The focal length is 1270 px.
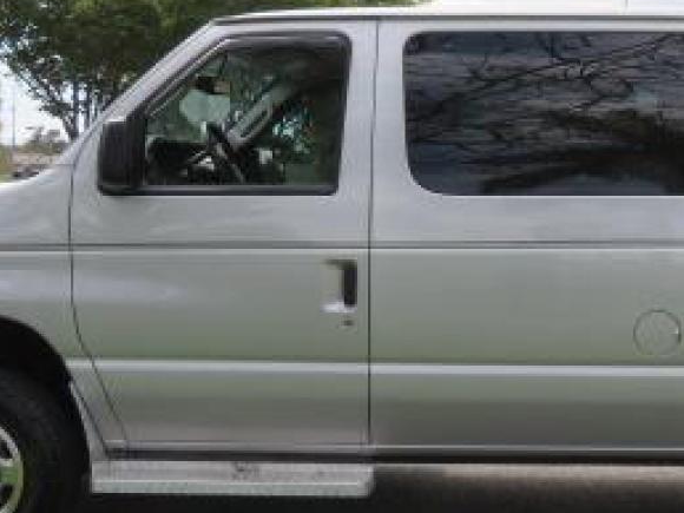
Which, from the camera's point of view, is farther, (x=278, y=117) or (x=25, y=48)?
(x=25, y=48)

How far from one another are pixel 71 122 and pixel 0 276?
21.6 meters

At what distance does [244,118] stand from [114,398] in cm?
114

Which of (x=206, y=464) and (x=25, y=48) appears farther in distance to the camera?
(x=25, y=48)

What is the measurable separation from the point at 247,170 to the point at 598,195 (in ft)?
4.32

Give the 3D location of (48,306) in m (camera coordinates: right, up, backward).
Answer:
(-1.06, -0.18, -4.88)

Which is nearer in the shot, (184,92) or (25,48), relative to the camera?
(184,92)

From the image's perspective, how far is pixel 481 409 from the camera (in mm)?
4696

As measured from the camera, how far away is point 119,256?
4.84 meters

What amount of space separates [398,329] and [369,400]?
0.29m

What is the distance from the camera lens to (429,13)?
4.81 m

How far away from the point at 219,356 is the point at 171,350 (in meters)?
0.18

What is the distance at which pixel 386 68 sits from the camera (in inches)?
188

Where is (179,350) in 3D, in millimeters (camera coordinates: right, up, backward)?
(-584, -345, -4828)

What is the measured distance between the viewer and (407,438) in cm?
480

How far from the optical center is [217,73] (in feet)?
16.1

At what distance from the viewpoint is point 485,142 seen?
4671 millimetres

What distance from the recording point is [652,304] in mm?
4511

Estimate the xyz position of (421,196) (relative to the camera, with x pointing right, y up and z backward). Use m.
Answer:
(0.29, 0.22, -4.65)

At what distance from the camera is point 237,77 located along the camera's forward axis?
4922mm

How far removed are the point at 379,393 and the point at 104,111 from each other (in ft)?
4.81
